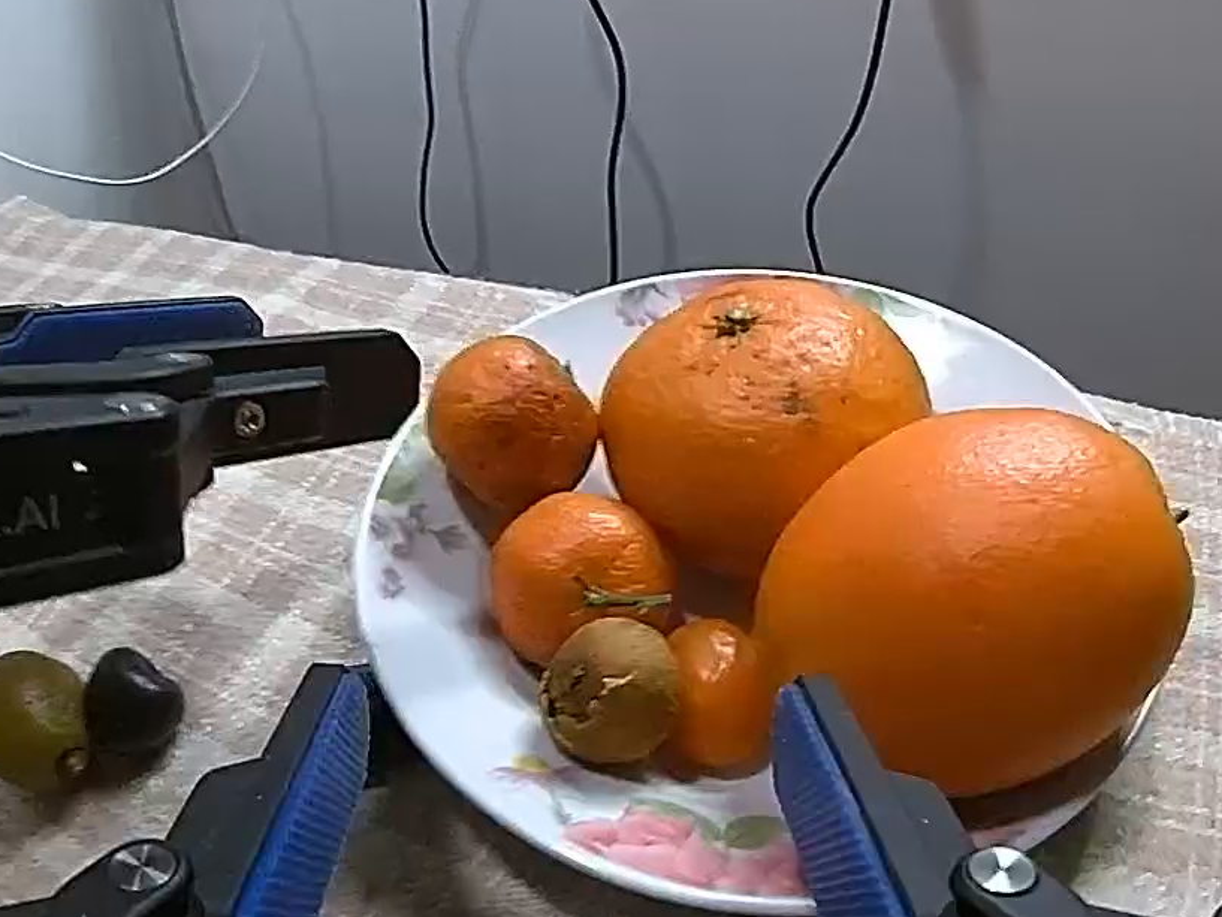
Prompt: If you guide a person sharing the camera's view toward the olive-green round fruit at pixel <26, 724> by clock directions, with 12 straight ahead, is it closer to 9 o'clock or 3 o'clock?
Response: 9 o'clock

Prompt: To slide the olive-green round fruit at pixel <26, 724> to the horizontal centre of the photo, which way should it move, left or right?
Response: Right

